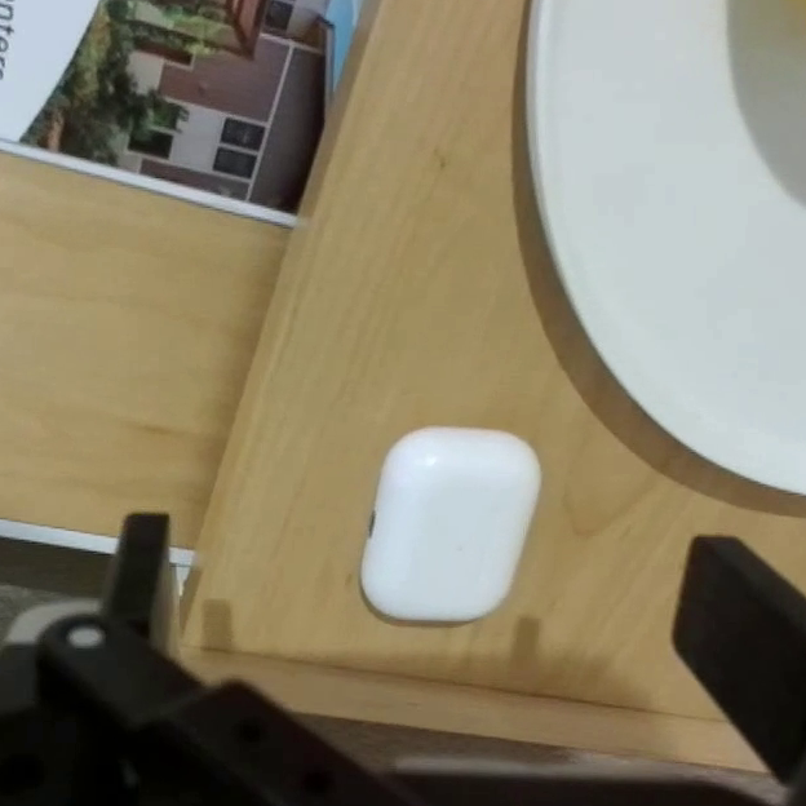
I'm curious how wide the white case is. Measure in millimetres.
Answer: approximately 43 mm
